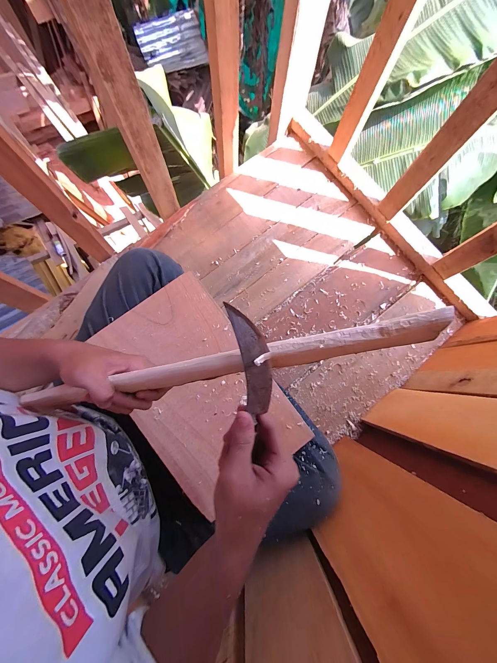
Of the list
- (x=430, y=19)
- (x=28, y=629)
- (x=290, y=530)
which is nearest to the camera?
(x=28, y=629)

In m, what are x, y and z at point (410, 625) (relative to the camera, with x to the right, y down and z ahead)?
(0.142, 0.258, 0.228)

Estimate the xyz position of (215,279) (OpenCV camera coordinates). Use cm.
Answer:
(-8.6, -13.7, 67.9)

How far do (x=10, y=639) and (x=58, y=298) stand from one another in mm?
641

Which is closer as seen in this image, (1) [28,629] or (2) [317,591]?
(1) [28,629]

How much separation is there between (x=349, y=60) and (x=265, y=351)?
5.716 feet

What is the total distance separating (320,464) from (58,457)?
353mm

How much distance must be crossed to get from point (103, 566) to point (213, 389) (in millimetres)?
220

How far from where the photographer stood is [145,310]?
410 millimetres

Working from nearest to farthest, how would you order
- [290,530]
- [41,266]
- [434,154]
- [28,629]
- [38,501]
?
[28,629] → [38,501] → [290,530] → [434,154] → [41,266]

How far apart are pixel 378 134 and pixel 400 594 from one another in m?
1.654

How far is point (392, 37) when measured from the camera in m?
0.448

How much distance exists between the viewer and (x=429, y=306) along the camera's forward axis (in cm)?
66.3

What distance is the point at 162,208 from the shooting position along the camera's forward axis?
64.9cm

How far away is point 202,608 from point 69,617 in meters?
0.107

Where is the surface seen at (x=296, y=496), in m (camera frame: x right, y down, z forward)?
(0.074, 0.250, 0.394)

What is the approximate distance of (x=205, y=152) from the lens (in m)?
1.176

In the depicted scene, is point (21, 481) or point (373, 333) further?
point (21, 481)

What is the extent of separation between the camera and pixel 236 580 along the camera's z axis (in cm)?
22.5

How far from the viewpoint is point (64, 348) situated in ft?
0.971

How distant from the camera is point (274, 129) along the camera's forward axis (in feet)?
2.345

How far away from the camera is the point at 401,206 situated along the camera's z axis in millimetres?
617

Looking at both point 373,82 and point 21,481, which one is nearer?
point 21,481
